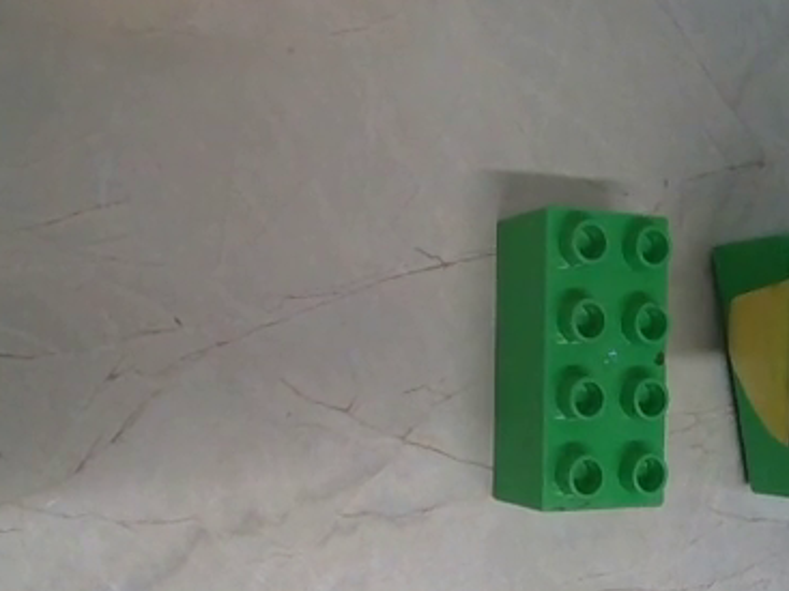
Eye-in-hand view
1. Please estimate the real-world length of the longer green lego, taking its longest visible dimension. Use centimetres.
6.3 centimetres.
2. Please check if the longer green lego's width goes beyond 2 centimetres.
Yes.
